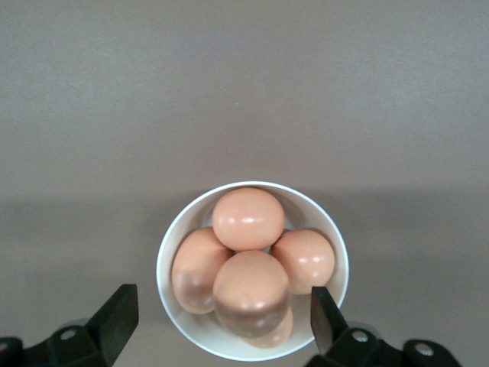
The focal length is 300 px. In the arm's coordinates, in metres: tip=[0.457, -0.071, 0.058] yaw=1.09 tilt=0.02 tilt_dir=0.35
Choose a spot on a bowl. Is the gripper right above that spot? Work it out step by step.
Bowl: pixel (202, 329)
Where the gripper would land: (226, 292)
Offset right in the image ≈ -0.018 m
Offset up in the image ≈ -0.040 m
Image right, in the arm's axes = (cos(yaw), sin(yaw)) = (cos(1.09), sin(1.09)) = (0.462, 0.887)
Image up, in the arm's axes = (-sin(yaw), cos(yaw)) = (-0.887, 0.462)
Move = offset right * image right + offset up * image up = -0.018 * (0.462, 0.887) + (-0.040) * (-0.887, 0.462) = (0.027, -0.034) m
Goal = tip + move = (0.457, -0.071) + (0.027, -0.034) = (0.484, -0.105) m
Length of the move = sqrt(0.027^2 + (-0.034)^2) = 0.043 m
Lined up (within 0.02 m)? 0.043 >= 0.02, so no
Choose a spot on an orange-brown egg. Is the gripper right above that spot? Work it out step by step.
Orange-brown egg: pixel (252, 296)
Where the gripper would land: (226, 292)
Offset right in the image ≈ 0.014 m
Offset up in the image ≈ 0.002 m
Image right, in the arm's axes = (cos(yaw), sin(yaw)) = (cos(1.09), sin(1.09)) = (0.462, 0.887)
Image up, in the arm's axes = (-sin(yaw), cos(yaw)) = (-0.887, 0.462)
Move = offset right * image right + offset up * image up = 0.014 * (0.462, 0.887) + 0.002 * (-0.887, 0.462) = (0.005, 0.013) m
Goal = tip + move = (0.457, -0.071) + (0.005, 0.013) = (0.462, -0.058) m
Length of the move = sqrt(0.005^2 + 0.013^2) = 0.014 m
Lined up (within 0.02 m)? 0.014 < 0.02, so yes
